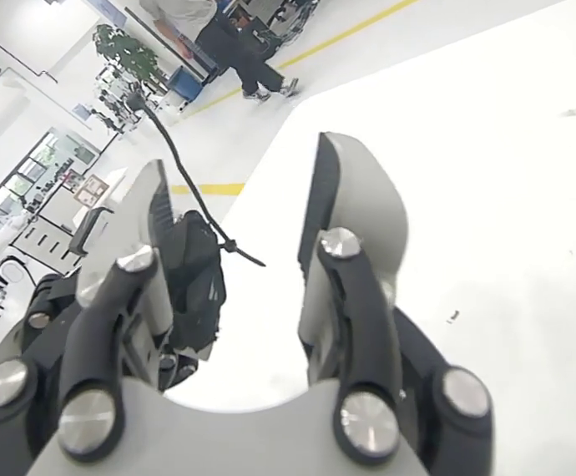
depth of pixel (553,392)
a. 271 mm
b. 543 mm
a
Please tell me the depth of pixel (467,53) as seen from the camera.
a. 784 mm
b. 1281 mm
c. 480 mm
c
Give the depth of pixel (109,310) relative to the camera.
a. 78 mm
b. 155 mm
a
Depth estimate for pixel (503,78), please.
a. 419 mm
b. 242 mm
c. 140 mm
a
Depth to pixel (421,85), please.
a. 512 mm
b. 295 mm
a
